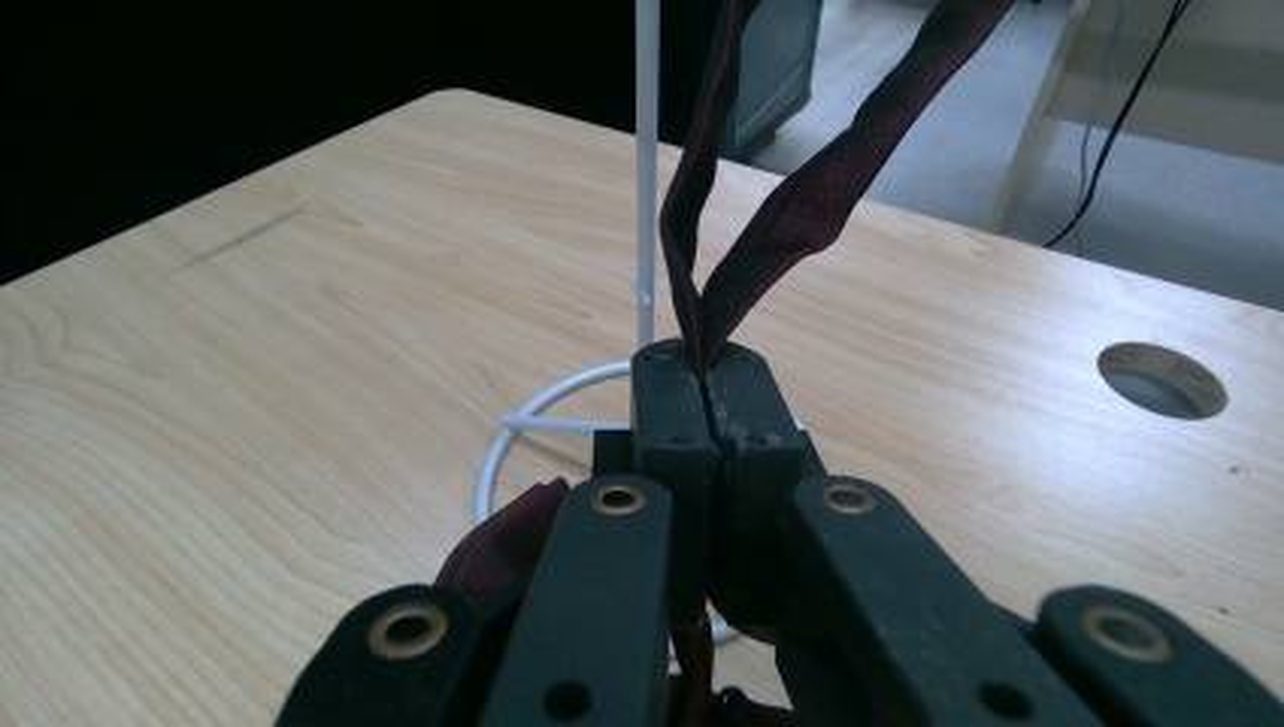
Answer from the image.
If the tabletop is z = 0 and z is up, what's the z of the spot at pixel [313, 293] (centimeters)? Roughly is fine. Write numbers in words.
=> Zero centimetres
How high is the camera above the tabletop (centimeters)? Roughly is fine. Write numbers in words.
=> Twenty-one centimetres
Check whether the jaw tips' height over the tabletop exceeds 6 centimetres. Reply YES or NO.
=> YES
